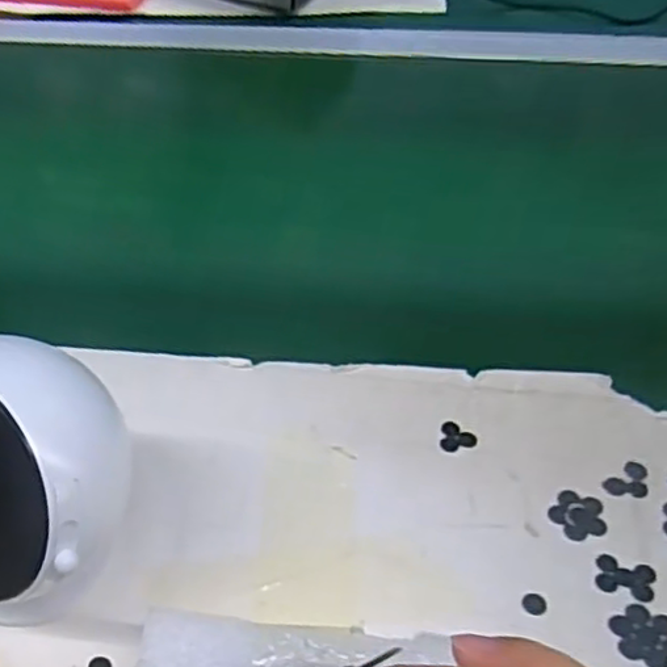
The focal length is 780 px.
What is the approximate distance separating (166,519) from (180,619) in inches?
2.91

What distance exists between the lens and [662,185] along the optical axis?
3.324 feet

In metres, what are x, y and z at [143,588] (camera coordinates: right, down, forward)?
(-0.087, 0.118, 0.338)

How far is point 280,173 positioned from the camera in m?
1.319

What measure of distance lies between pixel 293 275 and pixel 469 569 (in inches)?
40.28

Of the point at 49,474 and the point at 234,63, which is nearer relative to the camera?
the point at 49,474

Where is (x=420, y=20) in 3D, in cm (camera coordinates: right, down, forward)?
(7.0, -28.1, 79.0)

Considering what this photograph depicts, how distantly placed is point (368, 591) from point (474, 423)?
12.0 centimetres

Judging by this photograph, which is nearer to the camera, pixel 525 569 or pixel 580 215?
pixel 525 569

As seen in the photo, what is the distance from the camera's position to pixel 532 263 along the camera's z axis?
1160mm

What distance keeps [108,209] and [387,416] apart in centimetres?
105.9

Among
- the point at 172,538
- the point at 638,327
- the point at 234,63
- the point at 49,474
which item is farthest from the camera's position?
the point at 234,63

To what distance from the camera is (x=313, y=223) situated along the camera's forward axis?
133.3 cm

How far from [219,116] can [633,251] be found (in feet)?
2.103

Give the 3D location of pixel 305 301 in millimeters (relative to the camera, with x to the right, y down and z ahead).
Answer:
(-56, -51, 1379)

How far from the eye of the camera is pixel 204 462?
39.7cm

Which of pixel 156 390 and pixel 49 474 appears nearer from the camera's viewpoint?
pixel 49 474

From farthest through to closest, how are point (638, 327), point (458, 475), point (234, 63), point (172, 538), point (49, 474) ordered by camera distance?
point (234, 63)
point (638, 327)
point (458, 475)
point (172, 538)
point (49, 474)

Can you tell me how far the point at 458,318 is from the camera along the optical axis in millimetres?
1240

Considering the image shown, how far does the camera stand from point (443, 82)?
1177 millimetres

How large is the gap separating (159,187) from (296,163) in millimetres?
237

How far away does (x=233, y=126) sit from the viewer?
1.302m

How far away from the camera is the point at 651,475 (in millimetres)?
430
